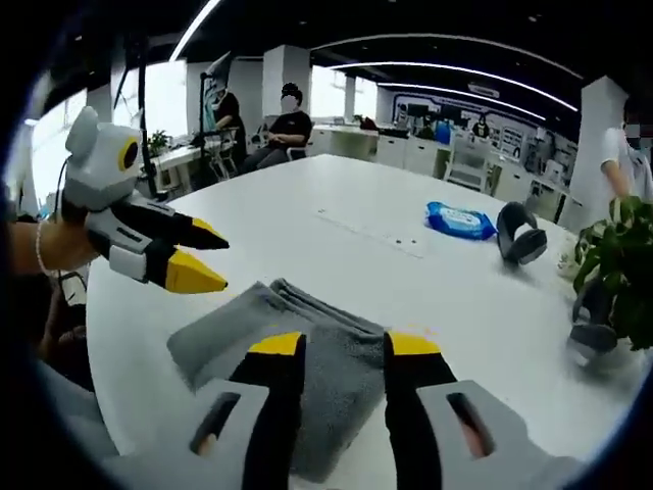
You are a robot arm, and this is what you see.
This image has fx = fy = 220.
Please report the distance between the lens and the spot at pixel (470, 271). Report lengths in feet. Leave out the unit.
1.1
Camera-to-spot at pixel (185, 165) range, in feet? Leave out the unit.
7.1
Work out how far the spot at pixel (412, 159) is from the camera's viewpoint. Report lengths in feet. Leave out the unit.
7.9
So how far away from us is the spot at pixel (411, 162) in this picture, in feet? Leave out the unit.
8.0
